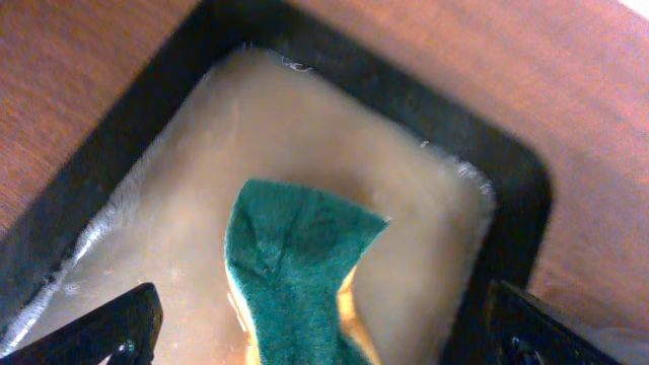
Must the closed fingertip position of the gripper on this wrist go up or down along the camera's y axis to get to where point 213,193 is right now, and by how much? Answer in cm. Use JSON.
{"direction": "up", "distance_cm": 2.9}

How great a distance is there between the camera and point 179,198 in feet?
0.53

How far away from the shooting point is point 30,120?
0.536 ft

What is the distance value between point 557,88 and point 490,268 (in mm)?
150

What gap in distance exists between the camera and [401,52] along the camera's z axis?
21.3cm

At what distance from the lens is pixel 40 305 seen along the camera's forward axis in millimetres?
140

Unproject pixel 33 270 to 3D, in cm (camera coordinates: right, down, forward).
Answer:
(-11.7, 3.5, 13.1)

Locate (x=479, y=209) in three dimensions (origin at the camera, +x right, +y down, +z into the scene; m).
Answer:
(0.089, 0.015, 0.189)

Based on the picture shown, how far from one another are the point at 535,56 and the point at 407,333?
211mm

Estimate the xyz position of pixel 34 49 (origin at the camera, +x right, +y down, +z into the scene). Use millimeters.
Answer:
(-153, -71, 172)

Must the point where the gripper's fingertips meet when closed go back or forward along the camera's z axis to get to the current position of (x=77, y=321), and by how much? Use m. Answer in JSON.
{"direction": "back", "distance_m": 0.026}

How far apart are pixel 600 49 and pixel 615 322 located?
196 mm

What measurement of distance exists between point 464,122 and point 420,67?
0.217 ft

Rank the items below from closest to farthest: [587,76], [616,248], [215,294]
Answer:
1. [215,294]
2. [616,248]
3. [587,76]

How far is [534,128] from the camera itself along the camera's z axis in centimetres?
21.9

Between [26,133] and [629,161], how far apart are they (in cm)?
36.6

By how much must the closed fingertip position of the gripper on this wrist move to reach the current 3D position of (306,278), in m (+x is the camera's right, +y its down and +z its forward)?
(-0.007, 0.006, 0.043)

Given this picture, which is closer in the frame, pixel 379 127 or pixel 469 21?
pixel 379 127

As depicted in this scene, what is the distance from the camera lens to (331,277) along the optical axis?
140mm

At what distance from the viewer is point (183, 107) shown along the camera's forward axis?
173 mm

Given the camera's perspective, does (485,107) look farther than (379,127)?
Yes

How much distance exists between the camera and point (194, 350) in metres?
0.15

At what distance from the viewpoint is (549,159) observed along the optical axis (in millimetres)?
215

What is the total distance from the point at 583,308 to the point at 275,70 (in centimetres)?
22.9

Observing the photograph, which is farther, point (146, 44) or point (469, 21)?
point (469, 21)

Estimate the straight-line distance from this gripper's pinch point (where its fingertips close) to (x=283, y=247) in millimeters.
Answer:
47

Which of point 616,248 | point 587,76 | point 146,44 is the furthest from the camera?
point 587,76
